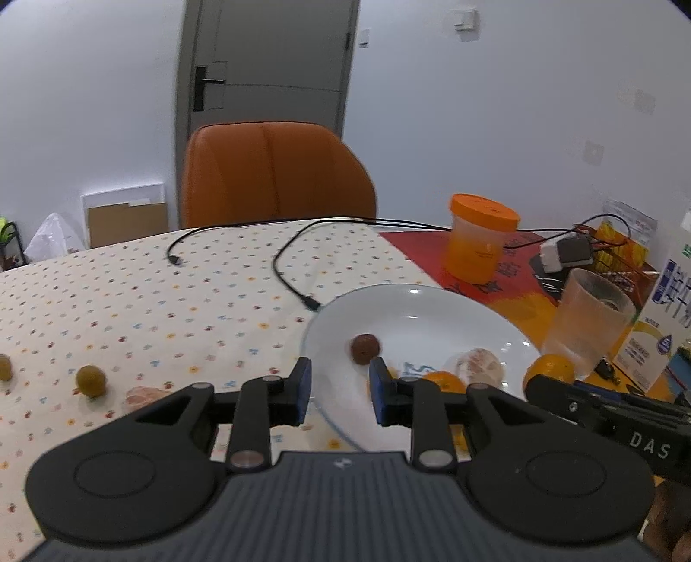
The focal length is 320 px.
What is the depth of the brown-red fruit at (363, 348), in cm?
25.2
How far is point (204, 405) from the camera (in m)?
0.079
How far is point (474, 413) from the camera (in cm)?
8.2
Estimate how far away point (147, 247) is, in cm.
39.4
